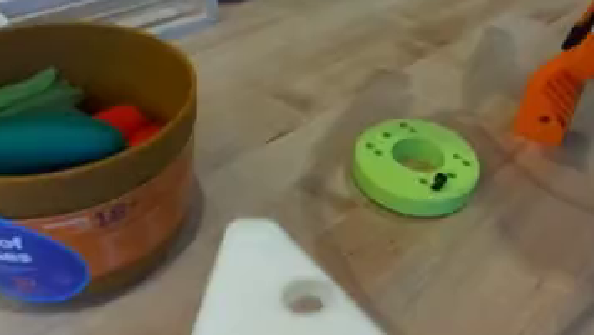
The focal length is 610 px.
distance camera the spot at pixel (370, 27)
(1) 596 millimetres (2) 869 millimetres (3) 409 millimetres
1
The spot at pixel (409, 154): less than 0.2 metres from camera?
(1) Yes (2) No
2
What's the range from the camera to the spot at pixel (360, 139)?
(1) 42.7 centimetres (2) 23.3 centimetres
1
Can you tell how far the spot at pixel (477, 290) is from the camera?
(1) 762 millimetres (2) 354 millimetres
2
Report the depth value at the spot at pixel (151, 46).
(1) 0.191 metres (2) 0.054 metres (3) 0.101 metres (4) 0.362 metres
4
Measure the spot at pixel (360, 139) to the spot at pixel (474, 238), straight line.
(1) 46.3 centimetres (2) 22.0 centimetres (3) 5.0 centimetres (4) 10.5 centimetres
4
